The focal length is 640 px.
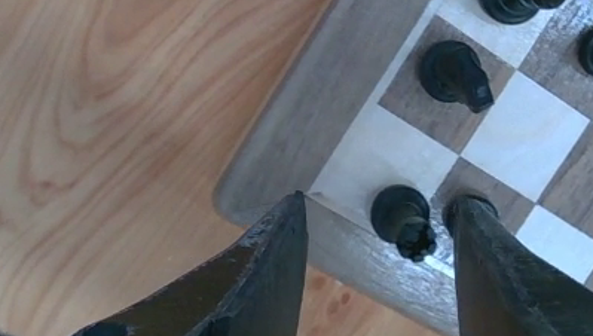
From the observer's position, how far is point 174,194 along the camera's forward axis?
215mm

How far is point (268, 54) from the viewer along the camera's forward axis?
0.20 metres

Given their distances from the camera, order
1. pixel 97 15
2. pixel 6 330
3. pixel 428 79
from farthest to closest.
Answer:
1. pixel 6 330
2. pixel 97 15
3. pixel 428 79

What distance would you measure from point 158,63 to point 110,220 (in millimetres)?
53

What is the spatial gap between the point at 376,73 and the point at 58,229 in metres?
0.11

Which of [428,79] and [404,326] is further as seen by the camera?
[404,326]

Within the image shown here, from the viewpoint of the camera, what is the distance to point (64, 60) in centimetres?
20.3

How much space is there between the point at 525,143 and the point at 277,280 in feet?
0.37

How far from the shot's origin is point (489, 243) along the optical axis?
0.11 meters

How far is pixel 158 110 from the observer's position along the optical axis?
0.21 m

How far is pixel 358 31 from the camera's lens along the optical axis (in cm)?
17.9

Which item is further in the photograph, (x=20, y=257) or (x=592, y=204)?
(x=20, y=257)

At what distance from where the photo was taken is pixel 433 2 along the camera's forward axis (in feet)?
0.58

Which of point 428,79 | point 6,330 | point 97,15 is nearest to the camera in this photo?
point 428,79

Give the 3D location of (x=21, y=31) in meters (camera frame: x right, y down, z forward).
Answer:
(-0.080, -0.041, 0.201)

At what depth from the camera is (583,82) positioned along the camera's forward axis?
183 millimetres

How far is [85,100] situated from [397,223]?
0.338ft

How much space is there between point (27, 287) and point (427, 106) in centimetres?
14.0

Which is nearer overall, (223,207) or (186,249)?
(223,207)

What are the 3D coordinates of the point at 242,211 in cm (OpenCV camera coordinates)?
(-1.5, 1.2, 19.1)

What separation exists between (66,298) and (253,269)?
0.14 m

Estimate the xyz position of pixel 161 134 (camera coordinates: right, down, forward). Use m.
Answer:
(-0.041, -0.011, 0.210)

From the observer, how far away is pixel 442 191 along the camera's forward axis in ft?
0.62
